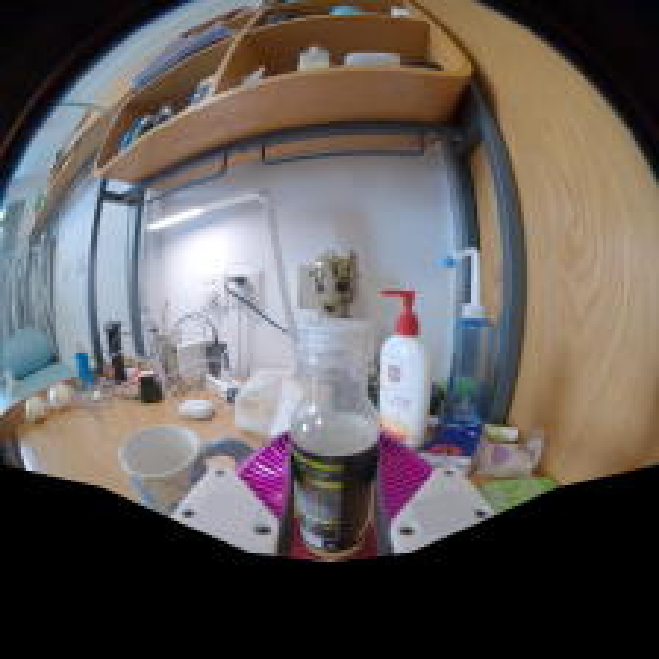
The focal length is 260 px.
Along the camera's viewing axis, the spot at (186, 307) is sixty centimetres out.
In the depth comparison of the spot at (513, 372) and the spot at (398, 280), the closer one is the spot at (513, 372).
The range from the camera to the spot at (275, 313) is fifty-six centimetres.
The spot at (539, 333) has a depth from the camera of twenty-four centimetres.
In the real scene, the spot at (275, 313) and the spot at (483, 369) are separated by forty-three centimetres, point to point.
